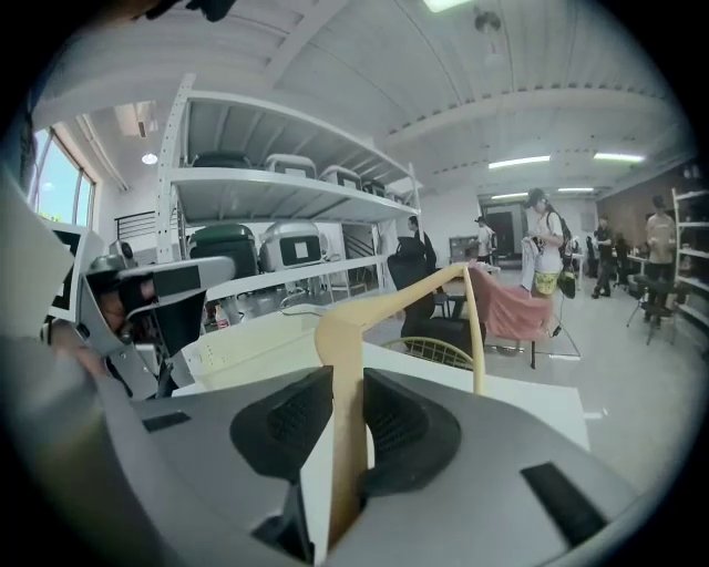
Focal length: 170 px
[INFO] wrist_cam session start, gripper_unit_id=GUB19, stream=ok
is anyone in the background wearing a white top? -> Yes, a person standing in the background has a white top on.
The spot near (259, 347) or the spot at (411, 144), which one's closer? -> The spot near (259, 347)
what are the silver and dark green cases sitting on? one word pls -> Shelf
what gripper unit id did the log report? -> Unit ID GUB19
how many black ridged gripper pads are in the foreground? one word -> Two
